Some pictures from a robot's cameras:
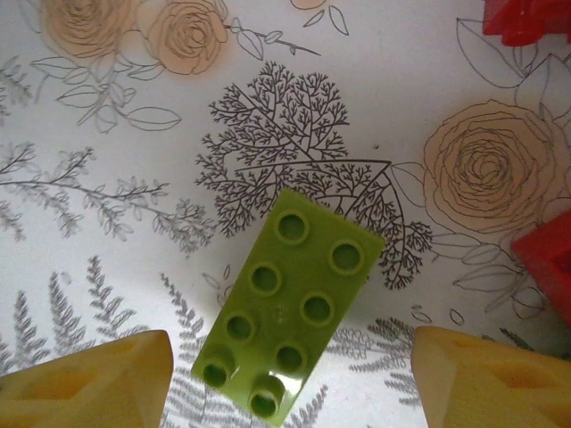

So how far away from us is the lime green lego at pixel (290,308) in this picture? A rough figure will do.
97 mm
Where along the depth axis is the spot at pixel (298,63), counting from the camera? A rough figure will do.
111 mm
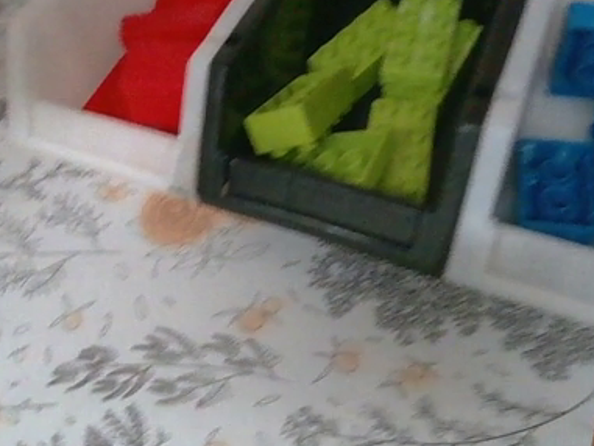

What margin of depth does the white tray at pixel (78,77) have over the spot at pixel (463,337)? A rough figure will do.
81 mm
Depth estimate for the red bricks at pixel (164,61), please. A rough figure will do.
330 mm
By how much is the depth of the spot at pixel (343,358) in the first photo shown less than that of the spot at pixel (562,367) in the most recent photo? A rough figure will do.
140 mm
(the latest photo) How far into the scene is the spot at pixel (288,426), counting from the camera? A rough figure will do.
256 mm
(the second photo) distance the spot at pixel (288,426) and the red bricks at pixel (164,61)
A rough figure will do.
200 mm
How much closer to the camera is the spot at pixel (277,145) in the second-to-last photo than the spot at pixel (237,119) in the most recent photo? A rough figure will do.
171 mm
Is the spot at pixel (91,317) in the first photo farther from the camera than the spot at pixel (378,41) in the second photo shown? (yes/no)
No
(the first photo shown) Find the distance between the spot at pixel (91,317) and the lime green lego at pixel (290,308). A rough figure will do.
85 mm
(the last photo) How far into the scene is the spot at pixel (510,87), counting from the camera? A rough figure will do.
236 mm
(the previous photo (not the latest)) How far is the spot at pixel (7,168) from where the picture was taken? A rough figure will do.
135 mm
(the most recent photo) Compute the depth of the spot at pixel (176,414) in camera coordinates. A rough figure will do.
265 mm
